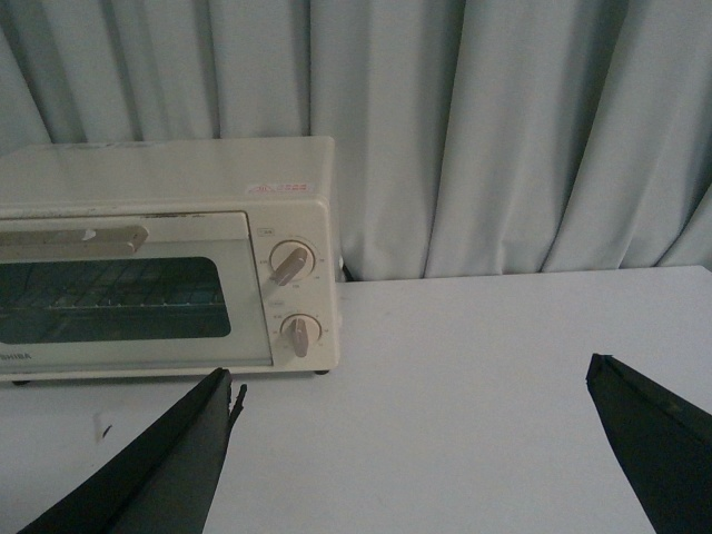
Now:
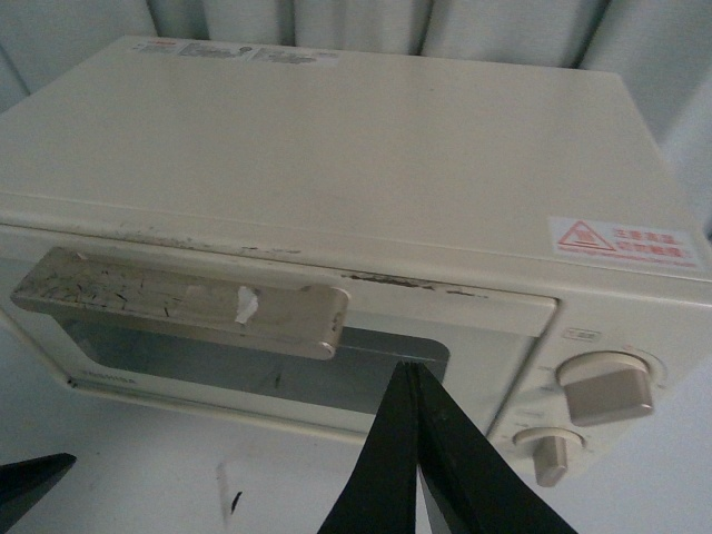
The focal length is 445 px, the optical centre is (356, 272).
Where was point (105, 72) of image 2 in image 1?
[14, 160]
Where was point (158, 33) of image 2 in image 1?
[52, 142]
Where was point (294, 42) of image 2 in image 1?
[142, 139]
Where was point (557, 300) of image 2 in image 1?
[244, 212]
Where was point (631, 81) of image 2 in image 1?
[336, 139]
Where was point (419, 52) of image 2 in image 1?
[219, 137]
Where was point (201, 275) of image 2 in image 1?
[66, 229]
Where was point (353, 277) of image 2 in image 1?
[146, 217]
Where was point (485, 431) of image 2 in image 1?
[265, 332]
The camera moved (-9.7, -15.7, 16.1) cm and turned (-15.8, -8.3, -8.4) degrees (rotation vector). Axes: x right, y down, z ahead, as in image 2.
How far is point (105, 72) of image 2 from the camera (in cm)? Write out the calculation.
Same point in image 1: (14, 160)
Lens distortion: small
Without the rotation = (14, 160) rotated by (15.8, 8.3, 8.4) degrees = (101, -13)
Parallax in y = -13 - 72 = -85 px
Pixels from centre = -13 - 272 = -285 px
Depth = (focal length * move down - pixels from centre * move ahead) / parallax = (445 * (-15.7) - (-285) * 16.1) / (-85) = (-6986.5 - (-4588.5)) / (-85) = -2398 / (-85) = 28.2 cm
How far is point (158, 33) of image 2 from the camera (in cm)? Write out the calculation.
Same point in image 1: (52, 142)
Lens distortion: small
Without the rotation = (52, 142) rotated by (15.8, 8.3, 8.4) degrees = (136, -31)
Parallax in y = -31 - 33 = -64 px
Pixels from centre = -31 - 272 = -303 px
Depth = (focal length * move down - pixels from centre * move ahead) / parallax = (445 * (-15.7) - (-303) * 16.1) / (-64) = (-6986.5 - (-4878.3)) / (-64) = -2108.2 / (-64) = 32.9 cm
